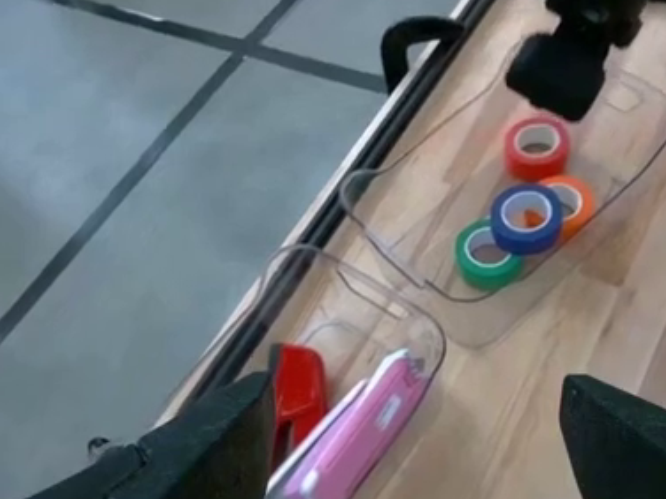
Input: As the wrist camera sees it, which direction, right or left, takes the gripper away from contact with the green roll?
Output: left
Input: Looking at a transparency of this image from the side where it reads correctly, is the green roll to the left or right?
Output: right
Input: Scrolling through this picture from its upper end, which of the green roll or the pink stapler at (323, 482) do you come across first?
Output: the green roll
